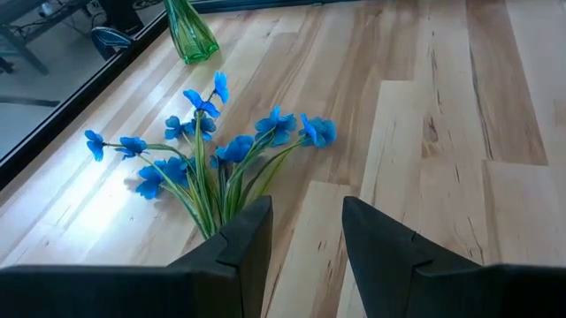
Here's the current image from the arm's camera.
(1) Side offset from my fingertips to the blue flower located at column 95, row 142? Give it in cm. Number only. Positive means right.
Solution: -20.4
(2) What is the projected distance from the fingertips to the blue flower located at column 95, row 142 along the approach direction? Give it in cm. Number only.
Solution: 18.1
